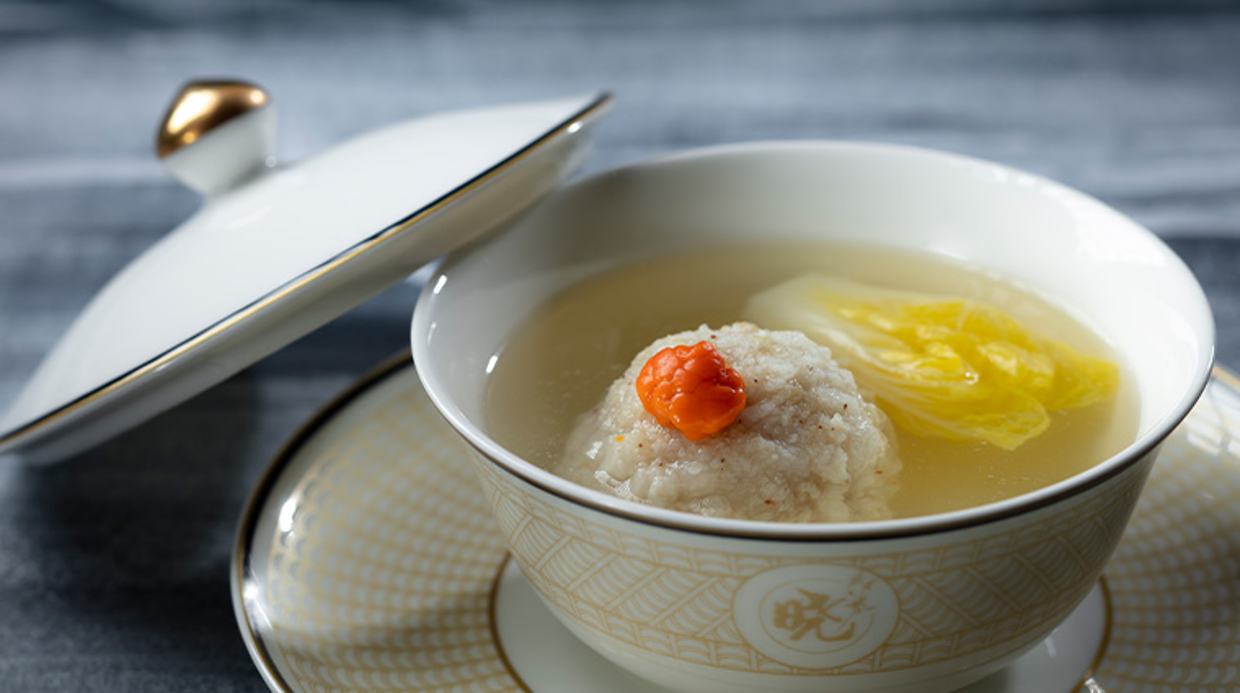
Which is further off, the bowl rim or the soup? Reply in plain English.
Comparing the soup and the bowl rim, the more distant object is the soup.
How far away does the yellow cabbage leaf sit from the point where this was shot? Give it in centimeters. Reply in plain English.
The yellow cabbage leaf sits 30.0 cm from the camera.
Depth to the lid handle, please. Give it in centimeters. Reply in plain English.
The depth at the lid handle is 32.5 cm.
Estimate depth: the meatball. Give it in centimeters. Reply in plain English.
The estimated depth of the meatball from the camera is 25.4 cm.
